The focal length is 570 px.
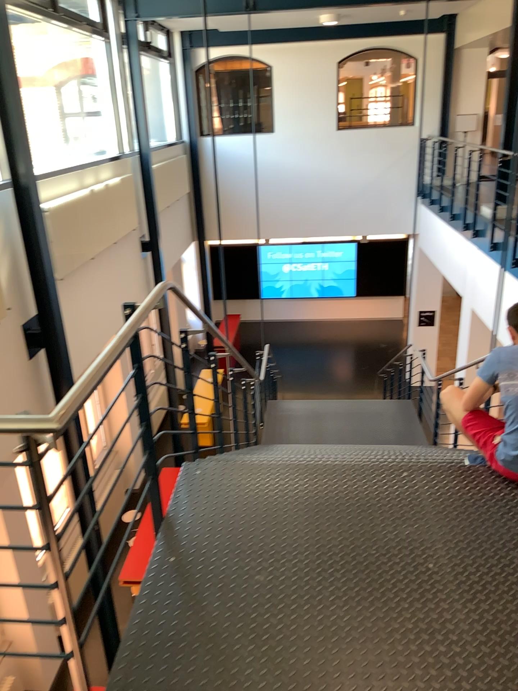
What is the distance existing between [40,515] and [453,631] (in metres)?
1.35

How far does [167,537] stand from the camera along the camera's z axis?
2.36 metres

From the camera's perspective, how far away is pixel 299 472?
2.75 m

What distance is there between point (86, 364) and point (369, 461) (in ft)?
5.21

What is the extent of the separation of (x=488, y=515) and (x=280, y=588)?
944 millimetres

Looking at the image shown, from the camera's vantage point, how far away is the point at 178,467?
2.97 metres

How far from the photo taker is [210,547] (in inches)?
89.8

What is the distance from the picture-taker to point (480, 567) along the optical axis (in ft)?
6.95

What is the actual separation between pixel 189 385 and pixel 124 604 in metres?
1.55

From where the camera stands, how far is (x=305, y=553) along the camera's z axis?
2.24m

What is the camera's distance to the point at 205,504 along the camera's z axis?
8.32ft

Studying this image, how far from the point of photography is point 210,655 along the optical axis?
5.97 ft

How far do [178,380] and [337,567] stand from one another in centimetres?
146

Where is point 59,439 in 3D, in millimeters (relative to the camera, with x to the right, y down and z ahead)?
(-557, 286, 1608)

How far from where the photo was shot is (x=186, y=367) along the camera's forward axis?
11.1 feet

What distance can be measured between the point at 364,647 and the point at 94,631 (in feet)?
2.81

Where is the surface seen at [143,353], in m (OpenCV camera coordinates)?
(-0.49, 0.07, 2.47)

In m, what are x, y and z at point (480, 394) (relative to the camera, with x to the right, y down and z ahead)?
(1.05, 0.26, 2.70)
